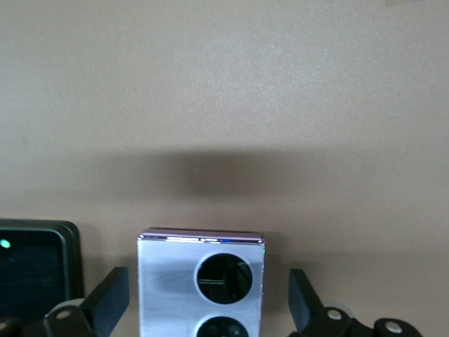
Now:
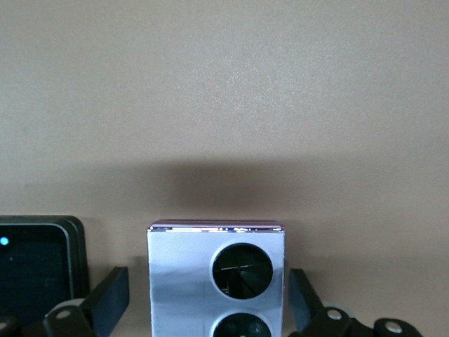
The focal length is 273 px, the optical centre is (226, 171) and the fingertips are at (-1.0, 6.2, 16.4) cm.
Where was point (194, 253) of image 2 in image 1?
[180, 261]
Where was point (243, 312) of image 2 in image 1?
[224, 316]
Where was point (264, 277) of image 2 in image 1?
[244, 285]
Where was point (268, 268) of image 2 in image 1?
[248, 277]
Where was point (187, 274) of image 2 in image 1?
[173, 280]
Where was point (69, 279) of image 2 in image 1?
[65, 280]
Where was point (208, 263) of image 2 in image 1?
[193, 270]
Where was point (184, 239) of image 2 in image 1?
[172, 248]
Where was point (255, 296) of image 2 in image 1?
[235, 301]
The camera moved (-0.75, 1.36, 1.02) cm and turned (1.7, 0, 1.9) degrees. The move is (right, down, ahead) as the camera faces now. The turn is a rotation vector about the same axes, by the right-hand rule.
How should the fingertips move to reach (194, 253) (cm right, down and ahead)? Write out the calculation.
Same point in image 1: (180, 261)
Lens distortion: small
Corrected for the turn = (180, 261) rotated by (-1.7, 0, -1.9) degrees = (183, 272)
Parallax in y = 272 - 253 = 19 px
Pixels from centre = 272 - 171 = 101 px
Depth = (focal length * move down - pixels from centre * move ahead) / parallax = (273 * 1.36 - 101 * 1.02) / 19 = (371.28 - 103.02) / 19 = 268.26 / 19 = 14.1 cm
Right of the camera = (x - centre x) * depth / focal length = (194 - 226) * 14.1 / 273 = -1.7 cm
Down from the camera = (y - centre y) * depth / focal length = (253 - 171) * 14.1 / 273 = 4.2 cm
From the fingertips = (right, down, depth) - fingertips = (-1.7, 4.2, 14.1) - (-1.0, 6.2, 16.4) = (-0.7, -2.0, -2.3) cm
Between the fingers? no
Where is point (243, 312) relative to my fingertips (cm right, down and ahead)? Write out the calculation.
Same point in image 1: (224, 316)
Lens distortion: small
Corrected for the turn = (224, 316) rotated by (-1.7, 0, -1.9) degrees = (229, 327)
Parallax in y = 327 - 312 = 15 px
Pixels from centre = 327 - 171 = 156 px
Depth = (focal length * move down - pixels from centre * move ahead) / parallax = (273 * 1.36 - 156 * 1.02) / 15 = (371.28 - 159.12) / 15 = 212.16 / 15 = 14.1 cm
Right of the camera = (x - centre x) * depth / focal length = (243 - 226) * 14.1 / 273 = 0.9 cm
Down from the camera = (y - centre y) * depth / focal length = (312 - 171) * 14.1 / 273 = 7.3 cm
From the fingertips = (right, down, depth) - fingertips = (0.9, 7.3, 14.1) - (-1.0, 6.2, 16.4) = (1.9, 1.1, -2.3) cm
Between the fingers? yes
